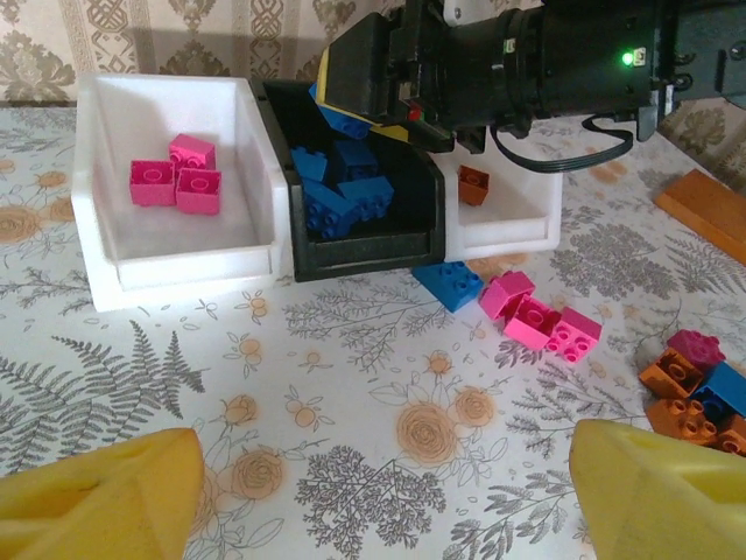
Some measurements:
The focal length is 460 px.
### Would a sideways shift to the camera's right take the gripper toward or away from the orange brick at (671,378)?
toward

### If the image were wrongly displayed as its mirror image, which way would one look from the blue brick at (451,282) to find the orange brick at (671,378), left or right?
left

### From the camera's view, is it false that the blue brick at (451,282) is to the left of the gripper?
yes

